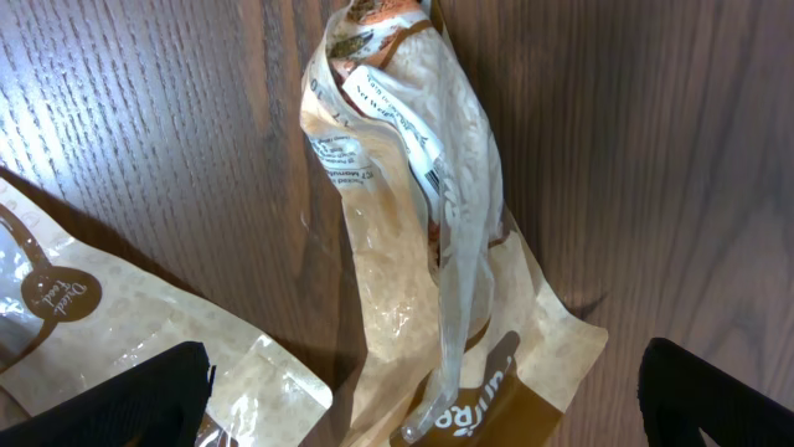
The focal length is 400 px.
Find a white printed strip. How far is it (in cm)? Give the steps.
Pixel: (376, 101)
Endpoints: (358, 67), (439, 186)
Size in pixels = sqrt((439 - 358)**2 + (186 - 67)**2) = 144 px
Actual size ~ 3.7 cm
Distance from the camera = focal length * actual size / size in pixels = 400 * 3.7 / 144 = 10.3 cm
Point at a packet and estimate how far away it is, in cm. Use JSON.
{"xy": [94, 316], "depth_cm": 15.6}
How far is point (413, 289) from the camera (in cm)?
16.7
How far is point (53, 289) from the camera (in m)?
0.148
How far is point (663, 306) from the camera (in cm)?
23.3
